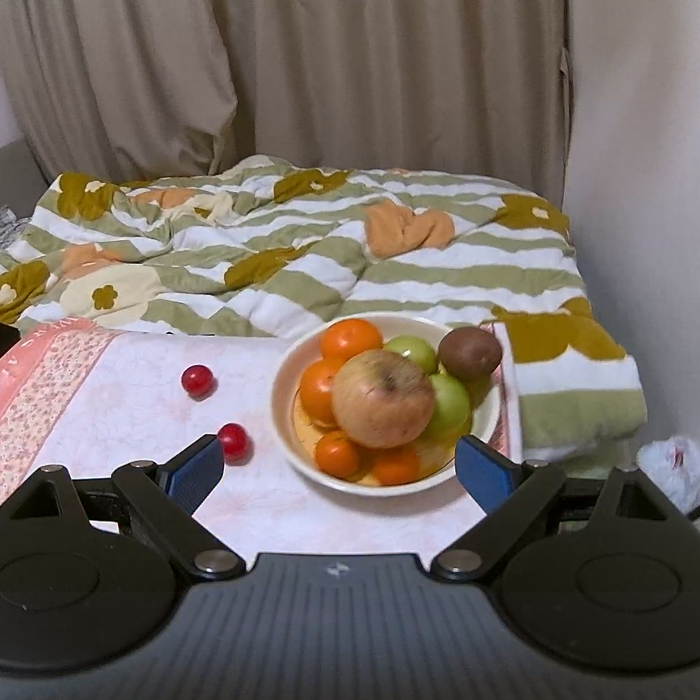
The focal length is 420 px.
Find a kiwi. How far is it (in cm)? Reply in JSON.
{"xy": [471, 353], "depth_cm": 32.4}
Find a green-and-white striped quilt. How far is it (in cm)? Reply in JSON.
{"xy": [115, 255], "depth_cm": 98.9}
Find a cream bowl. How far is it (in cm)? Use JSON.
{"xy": [282, 420], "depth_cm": 35.0}
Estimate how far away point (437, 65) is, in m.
1.096
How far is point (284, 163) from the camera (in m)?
1.386
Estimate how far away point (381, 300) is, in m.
0.796
